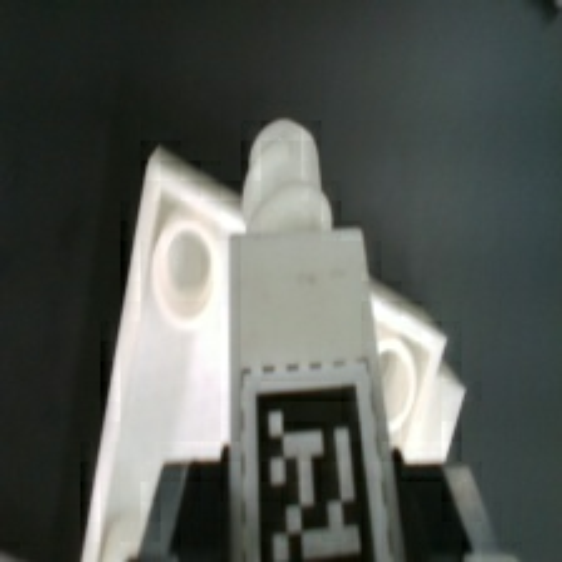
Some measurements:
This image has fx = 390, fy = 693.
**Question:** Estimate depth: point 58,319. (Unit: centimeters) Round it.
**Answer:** Roughly 22 centimeters

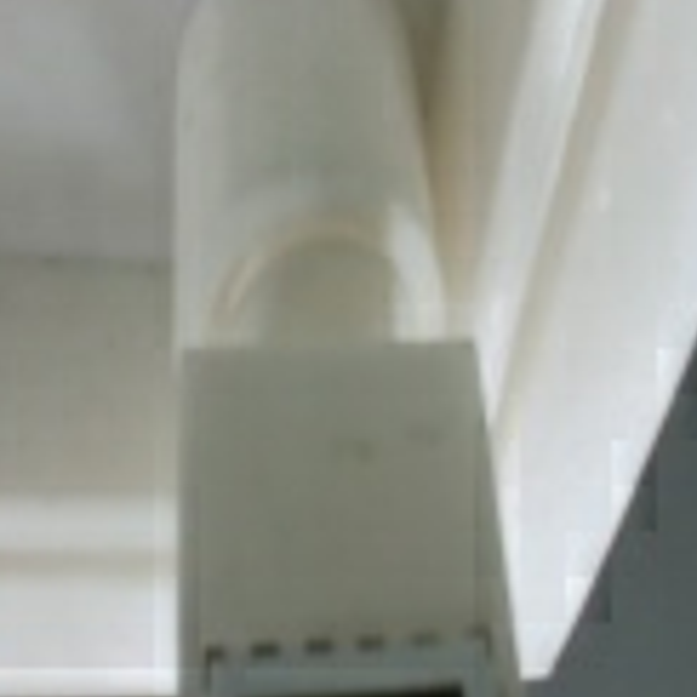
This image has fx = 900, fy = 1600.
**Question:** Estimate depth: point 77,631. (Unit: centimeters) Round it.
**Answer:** Roughly 13 centimeters

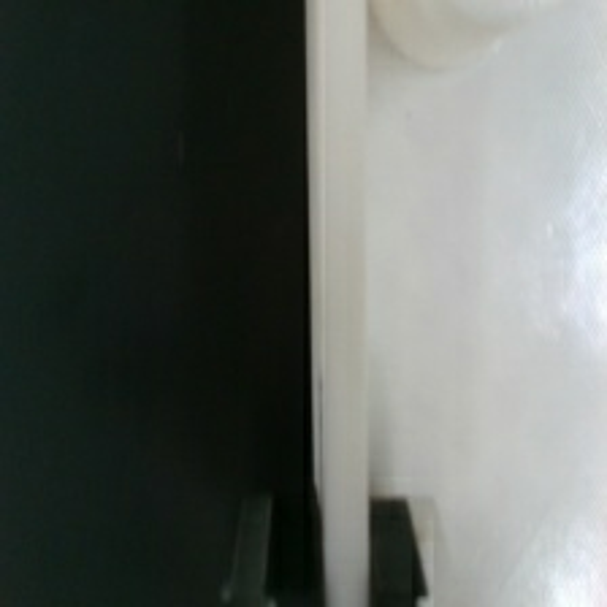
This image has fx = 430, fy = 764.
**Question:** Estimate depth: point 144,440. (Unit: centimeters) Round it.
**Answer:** Roughly 9 centimeters

